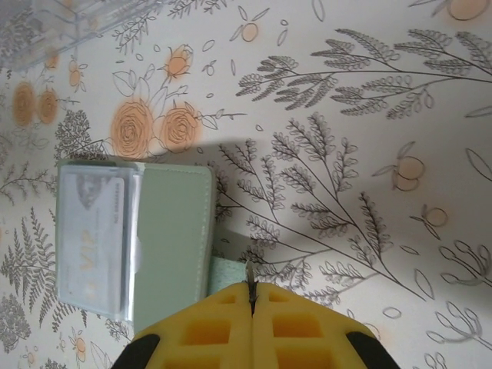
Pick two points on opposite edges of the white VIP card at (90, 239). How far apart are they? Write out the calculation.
Actual size: about 9.0 cm
Opposite edges: (89, 309), (92, 173)
Size in pixels = sqrt((92 - 89)^2 + (309 - 173)^2) = 136 px
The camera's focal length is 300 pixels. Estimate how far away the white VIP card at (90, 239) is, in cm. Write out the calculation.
Distance = focal length * actual size / size in pixels = 300 * 9.0 / 136 = 19.9 cm
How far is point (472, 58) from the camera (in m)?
0.105
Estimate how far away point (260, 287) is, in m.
0.086
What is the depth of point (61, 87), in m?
0.233
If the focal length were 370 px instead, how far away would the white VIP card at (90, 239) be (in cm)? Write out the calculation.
Distance = focal length * actual size / size in pixels = 370 * 9.0 / 136 = 24.5 cm
